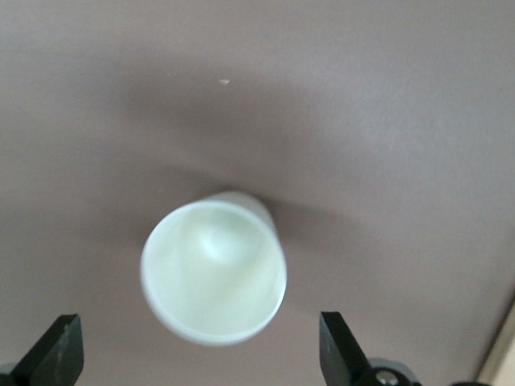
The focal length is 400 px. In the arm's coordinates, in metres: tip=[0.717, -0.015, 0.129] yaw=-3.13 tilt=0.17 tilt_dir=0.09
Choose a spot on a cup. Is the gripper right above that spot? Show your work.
Cup: at (214, 268)
Where the gripper would land: (240, 233)
Error right in the image ≈ -0.016 m
Error up in the image ≈ -0.022 m
Image right, in the arm's axes = (cos(yaw), sin(yaw)) = (cos(-3.13), sin(-3.13)) = (-1.000, -0.012)
Image up, in the arm's axes = (-sin(yaw), cos(yaw)) = (0.012, -1.000)
Move = error right * image right + error up * image up = -0.016 * (-1.000, -0.012) + (-0.022) * (0.012, -1.000) = (0.016, 0.022) m
Target = tip + move = (0.717, -0.015) + (0.016, 0.022) = (0.733, 0.007) m
Length of the move = sqrt(0.016^2 + 0.022^2) = 0.027 m
Lined up (within 0.02 m)? 0.027 >= 0.02, so no
